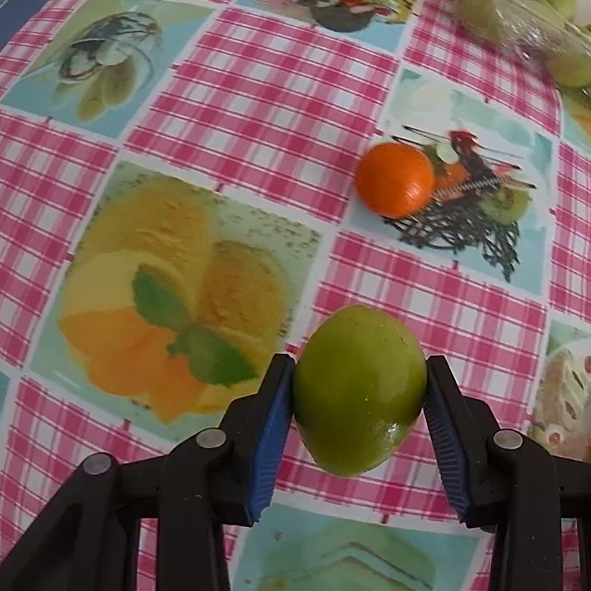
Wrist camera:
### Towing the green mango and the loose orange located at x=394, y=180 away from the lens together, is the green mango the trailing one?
Yes.

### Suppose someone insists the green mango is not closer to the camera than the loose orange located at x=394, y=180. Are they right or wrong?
Wrong.

